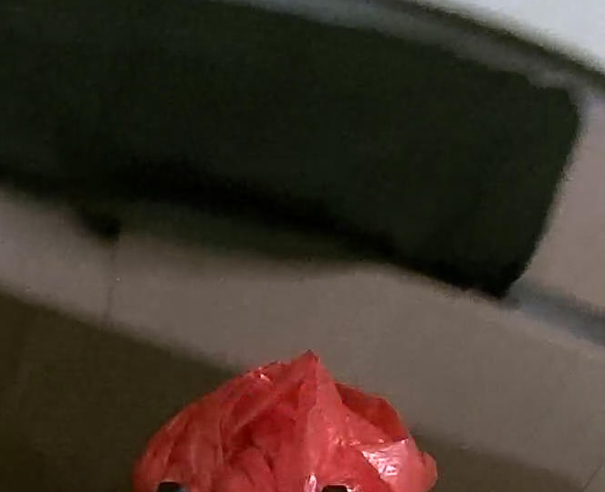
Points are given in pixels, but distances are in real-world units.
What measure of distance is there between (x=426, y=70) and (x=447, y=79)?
0.046ft

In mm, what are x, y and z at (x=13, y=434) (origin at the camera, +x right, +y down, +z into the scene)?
(-172, 108, 289)

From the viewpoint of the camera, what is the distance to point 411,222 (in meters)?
0.36

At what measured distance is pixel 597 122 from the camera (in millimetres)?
337

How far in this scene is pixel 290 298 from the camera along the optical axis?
1.351 feet

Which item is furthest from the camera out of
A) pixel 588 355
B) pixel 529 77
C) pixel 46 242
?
pixel 46 242

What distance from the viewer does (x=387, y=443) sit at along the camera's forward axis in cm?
13.8

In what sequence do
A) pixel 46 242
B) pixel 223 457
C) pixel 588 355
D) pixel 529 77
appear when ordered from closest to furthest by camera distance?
pixel 223 457, pixel 529 77, pixel 588 355, pixel 46 242

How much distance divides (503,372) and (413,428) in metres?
0.09

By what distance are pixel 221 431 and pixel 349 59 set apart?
0.27 m

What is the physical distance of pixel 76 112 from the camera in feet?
1.20

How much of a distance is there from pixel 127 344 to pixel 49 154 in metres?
0.16

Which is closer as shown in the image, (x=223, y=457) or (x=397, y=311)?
(x=223, y=457)

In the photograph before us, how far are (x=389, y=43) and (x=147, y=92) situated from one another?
0.16 metres

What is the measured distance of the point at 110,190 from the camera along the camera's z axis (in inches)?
15.16

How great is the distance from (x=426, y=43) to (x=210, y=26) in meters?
0.14

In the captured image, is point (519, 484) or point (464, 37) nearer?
point (464, 37)

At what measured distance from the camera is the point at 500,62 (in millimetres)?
344

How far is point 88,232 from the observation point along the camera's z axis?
424 millimetres

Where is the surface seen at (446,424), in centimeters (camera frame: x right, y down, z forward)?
(11.7, 13.8, 42.0)

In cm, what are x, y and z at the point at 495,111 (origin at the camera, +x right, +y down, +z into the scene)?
(12.3, -8.8, 33.8)

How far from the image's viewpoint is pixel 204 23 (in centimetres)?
34.5

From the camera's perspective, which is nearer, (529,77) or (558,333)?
(529,77)
